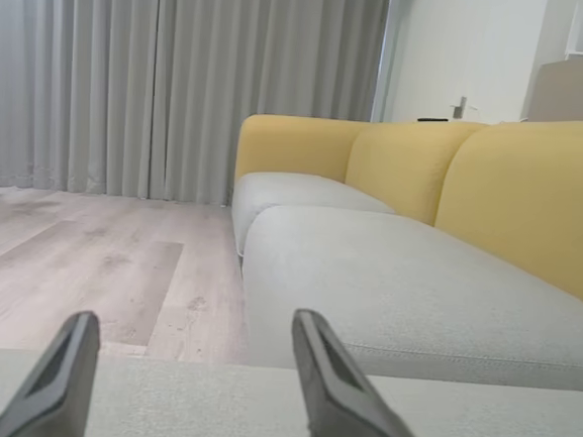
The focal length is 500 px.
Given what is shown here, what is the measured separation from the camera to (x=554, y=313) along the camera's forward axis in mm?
823

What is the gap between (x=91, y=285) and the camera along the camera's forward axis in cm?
163.6

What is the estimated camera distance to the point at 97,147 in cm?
355.4

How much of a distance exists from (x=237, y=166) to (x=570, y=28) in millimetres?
1685

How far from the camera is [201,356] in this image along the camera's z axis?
124.3 centimetres

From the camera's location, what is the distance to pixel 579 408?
18.46 inches

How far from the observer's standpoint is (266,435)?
0.338 meters

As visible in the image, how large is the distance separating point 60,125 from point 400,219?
9.336ft

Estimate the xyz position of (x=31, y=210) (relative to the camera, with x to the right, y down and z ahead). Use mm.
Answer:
(-1526, -66, 2733)

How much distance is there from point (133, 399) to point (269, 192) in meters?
1.708

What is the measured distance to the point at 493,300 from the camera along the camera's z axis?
822mm

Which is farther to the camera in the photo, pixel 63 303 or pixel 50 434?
pixel 63 303

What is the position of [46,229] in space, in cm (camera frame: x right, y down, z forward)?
(-122.8, 4.2, 234.0)

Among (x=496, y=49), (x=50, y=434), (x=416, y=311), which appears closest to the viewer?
(x=50, y=434)

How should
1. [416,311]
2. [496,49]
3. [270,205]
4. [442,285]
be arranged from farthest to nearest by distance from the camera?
1. [496,49]
2. [270,205]
3. [442,285]
4. [416,311]

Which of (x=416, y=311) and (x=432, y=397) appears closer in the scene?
(x=432, y=397)

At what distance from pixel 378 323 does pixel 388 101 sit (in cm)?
296.6

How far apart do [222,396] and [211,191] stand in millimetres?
3405

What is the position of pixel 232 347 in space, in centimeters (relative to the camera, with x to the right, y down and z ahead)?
(-15.8, 35.6, 133.4)

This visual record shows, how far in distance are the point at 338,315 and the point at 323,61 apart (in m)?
3.246

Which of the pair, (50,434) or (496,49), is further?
(496,49)

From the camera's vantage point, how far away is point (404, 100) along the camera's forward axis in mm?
3179

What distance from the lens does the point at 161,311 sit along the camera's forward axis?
150.8 cm
